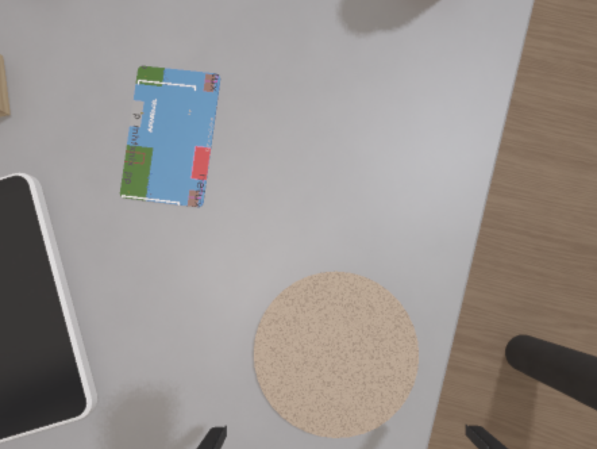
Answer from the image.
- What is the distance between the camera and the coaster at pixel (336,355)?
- 186mm
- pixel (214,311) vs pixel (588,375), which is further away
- Pixel (588,375)
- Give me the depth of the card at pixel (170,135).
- 216mm
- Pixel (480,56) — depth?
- 211mm
